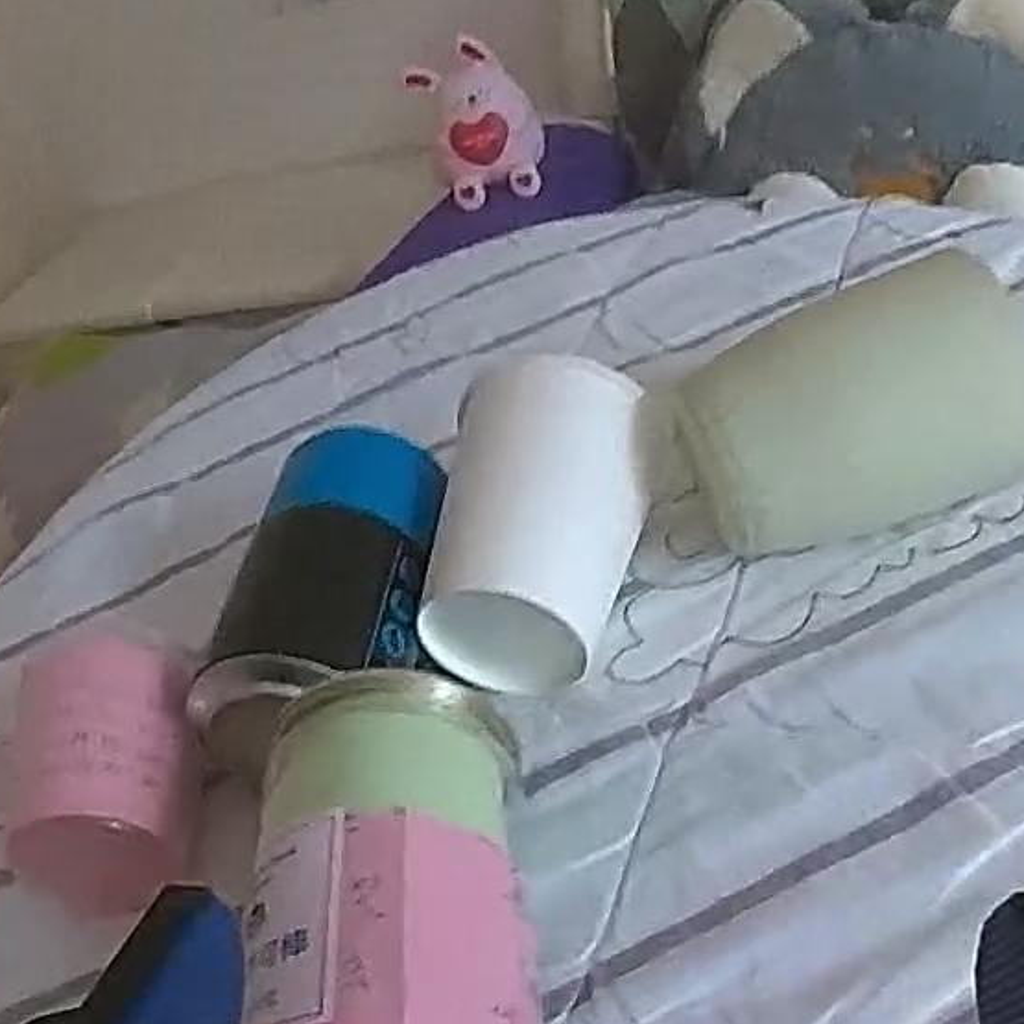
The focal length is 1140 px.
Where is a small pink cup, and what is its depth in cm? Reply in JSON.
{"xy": [91, 755], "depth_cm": 29.7}
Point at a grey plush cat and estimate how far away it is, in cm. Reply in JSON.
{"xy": [923, 104], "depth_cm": 89.1}
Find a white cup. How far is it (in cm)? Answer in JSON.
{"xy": [539, 519], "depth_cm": 32.8}
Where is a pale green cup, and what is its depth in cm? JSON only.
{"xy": [877, 404], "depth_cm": 32.4}
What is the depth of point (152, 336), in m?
1.36
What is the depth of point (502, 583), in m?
0.32
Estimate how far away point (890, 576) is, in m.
0.34
